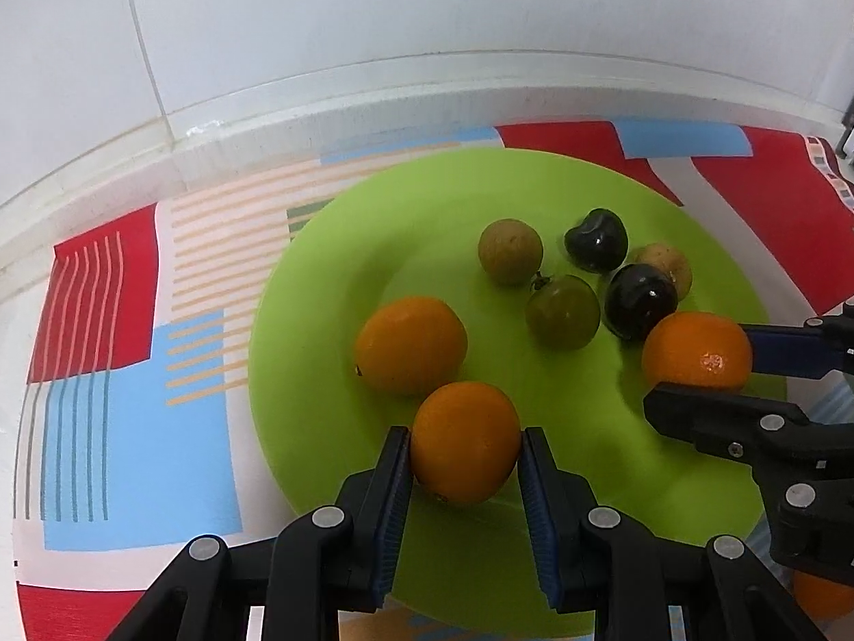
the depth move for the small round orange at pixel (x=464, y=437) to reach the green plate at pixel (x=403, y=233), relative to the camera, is farther
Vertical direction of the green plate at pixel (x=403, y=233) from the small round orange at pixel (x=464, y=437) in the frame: up
